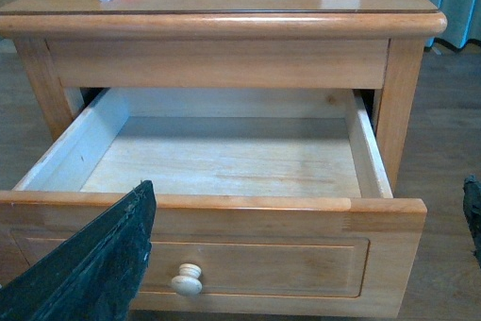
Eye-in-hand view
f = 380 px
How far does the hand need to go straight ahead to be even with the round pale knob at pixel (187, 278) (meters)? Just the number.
0.115
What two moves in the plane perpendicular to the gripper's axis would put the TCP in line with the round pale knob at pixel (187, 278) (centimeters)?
left by 7.7 and down by 20.2
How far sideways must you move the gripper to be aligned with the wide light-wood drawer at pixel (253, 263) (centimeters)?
left by 2.4
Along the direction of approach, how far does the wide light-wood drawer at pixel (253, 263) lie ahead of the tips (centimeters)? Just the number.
12.9
